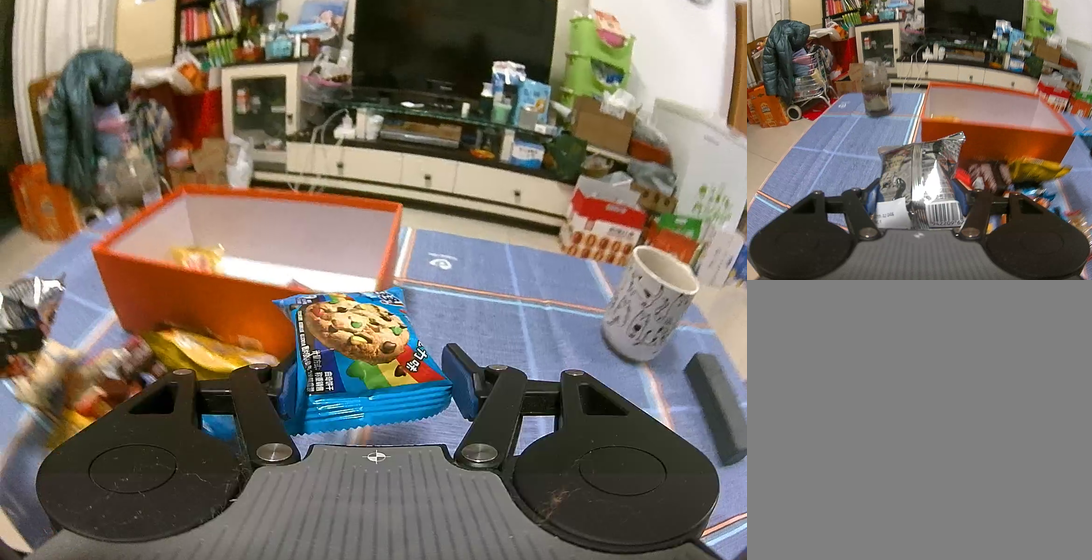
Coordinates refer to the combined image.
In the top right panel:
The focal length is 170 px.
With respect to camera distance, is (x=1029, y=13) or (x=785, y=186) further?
(x=1029, y=13)

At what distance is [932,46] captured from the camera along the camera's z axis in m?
1.45

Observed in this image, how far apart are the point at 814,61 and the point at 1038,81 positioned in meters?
1.94

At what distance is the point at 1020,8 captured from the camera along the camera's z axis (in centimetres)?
113.7

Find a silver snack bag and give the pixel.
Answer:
[921, 171]

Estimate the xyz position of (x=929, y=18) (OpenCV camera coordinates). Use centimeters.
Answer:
(9.9, -124.3, 147.4)

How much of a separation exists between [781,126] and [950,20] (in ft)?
6.28

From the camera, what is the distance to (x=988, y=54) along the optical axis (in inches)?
56.97

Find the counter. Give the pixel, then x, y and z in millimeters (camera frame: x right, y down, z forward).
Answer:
(832, 151), at (-191, 27, 351)

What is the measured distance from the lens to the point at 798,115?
123.1 cm

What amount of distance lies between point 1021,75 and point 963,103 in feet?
4.36

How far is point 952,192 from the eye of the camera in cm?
11.6

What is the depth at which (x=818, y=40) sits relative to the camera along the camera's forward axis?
1.18 metres

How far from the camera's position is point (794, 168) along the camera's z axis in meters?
0.31

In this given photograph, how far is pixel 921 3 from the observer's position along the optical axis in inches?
63.37

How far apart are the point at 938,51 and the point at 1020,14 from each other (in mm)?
988

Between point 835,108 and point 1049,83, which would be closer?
point 835,108

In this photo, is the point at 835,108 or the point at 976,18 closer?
the point at 835,108

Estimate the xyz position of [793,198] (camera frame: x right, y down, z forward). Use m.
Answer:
(-0.232, 0.108, 0.247)
